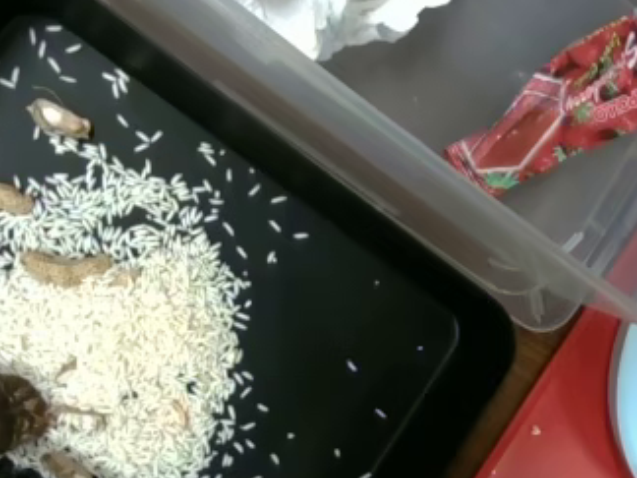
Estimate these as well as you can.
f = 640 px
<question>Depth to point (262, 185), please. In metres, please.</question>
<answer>0.30 m</answer>
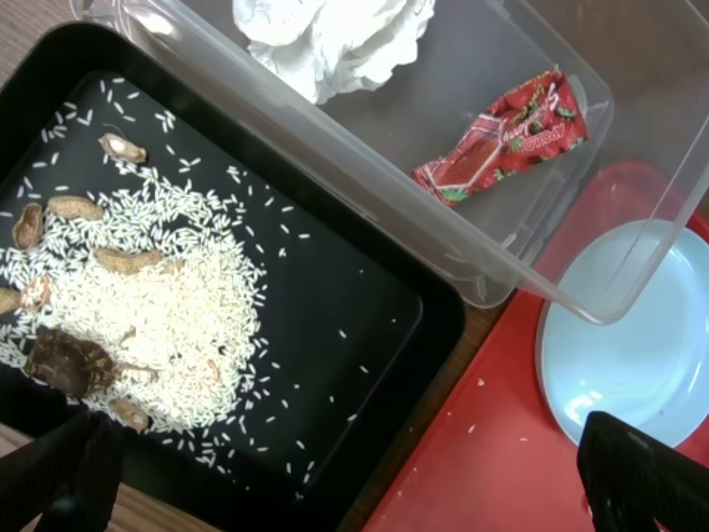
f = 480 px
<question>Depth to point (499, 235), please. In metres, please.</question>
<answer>0.34 m</answer>
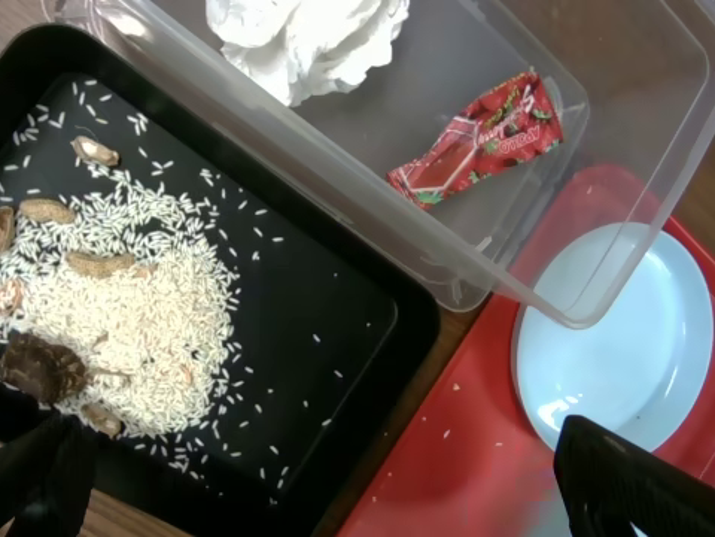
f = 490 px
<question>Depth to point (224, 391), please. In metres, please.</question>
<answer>0.29 m</answer>
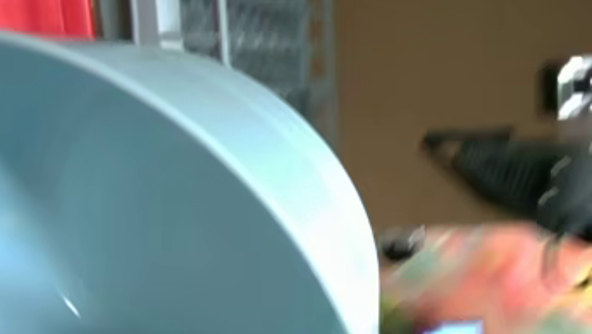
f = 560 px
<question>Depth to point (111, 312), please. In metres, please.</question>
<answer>0.16 m</answer>
